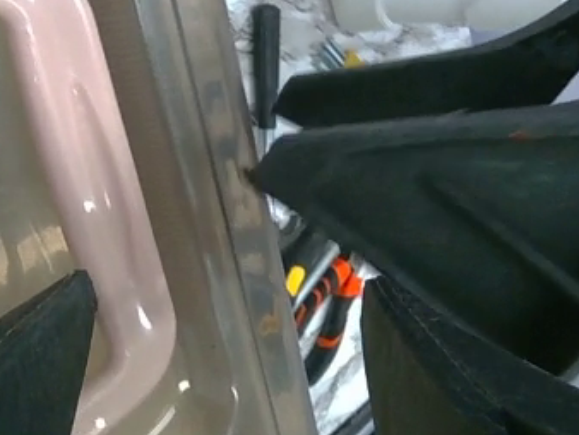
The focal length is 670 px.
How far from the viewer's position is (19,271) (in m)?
0.143

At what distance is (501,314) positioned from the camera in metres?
0.156

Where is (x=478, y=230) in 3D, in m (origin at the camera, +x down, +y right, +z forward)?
(0.003, 0.042, 0.150)

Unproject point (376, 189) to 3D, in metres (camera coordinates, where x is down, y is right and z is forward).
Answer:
(-0.006, 0.019, 0.149)

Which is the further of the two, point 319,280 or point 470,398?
point 319,280

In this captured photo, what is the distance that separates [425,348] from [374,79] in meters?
0.138

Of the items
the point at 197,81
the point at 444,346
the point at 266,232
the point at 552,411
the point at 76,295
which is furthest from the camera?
the point at 266,232

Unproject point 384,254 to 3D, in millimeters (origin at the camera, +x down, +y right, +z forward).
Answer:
(8, 21, 153)

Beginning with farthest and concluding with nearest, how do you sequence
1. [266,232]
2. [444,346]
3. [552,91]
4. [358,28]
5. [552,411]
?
[358,28] > [552,91] > [266,232] > [444,346] > [552,411]

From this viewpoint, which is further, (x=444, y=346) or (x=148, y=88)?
(x=148, y=88)

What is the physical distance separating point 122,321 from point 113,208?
0.028 metres

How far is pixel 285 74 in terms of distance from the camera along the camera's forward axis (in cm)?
46.8

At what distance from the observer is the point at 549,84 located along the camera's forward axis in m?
0.221

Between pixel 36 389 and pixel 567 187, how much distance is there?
0.113 m

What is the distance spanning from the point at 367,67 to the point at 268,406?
4.40 inches

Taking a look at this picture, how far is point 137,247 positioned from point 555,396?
0.338ft

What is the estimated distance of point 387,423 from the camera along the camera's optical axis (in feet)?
0.406

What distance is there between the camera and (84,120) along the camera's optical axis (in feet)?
0.469

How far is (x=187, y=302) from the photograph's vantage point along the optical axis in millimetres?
174

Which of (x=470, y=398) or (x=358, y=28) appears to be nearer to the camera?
(x=470, y=398)

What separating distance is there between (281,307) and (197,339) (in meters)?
0.026

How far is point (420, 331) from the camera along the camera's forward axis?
4.21 inches

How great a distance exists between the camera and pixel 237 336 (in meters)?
0.180
